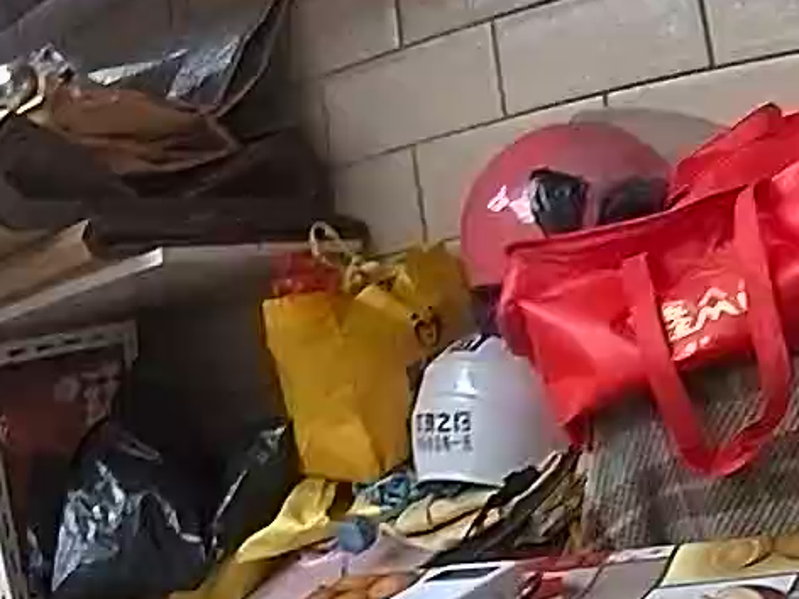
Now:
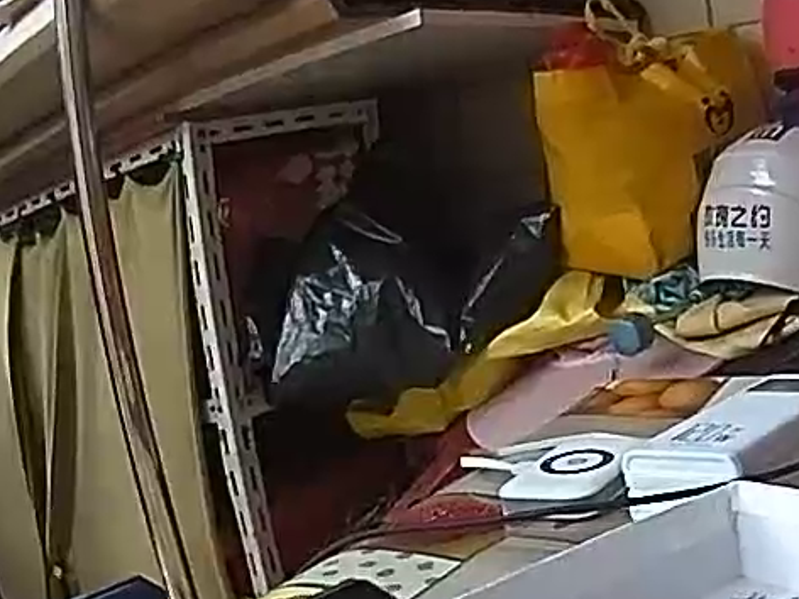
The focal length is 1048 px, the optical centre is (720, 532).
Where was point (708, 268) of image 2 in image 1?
[422, 470]
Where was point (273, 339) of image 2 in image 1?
[51, 549]
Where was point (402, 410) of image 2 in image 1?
out of view
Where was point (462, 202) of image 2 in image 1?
[214, 414]
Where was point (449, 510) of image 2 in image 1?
out of view
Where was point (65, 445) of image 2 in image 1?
out of view
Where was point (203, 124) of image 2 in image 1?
out of view
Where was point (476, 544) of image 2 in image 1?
out of view
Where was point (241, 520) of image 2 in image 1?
out of view
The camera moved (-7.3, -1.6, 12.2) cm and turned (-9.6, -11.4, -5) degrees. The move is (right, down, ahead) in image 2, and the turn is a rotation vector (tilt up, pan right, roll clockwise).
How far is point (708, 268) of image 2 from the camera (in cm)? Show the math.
In image 1: (422, 470)
Lens distortion: too large to triangulate
Estimated depth ≈ 99.4 cm
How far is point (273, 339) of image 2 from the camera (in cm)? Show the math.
In image 1: (51, 549)
Lens distortion: too large to triangulate
Estimated depth ≈ 110.3 cm
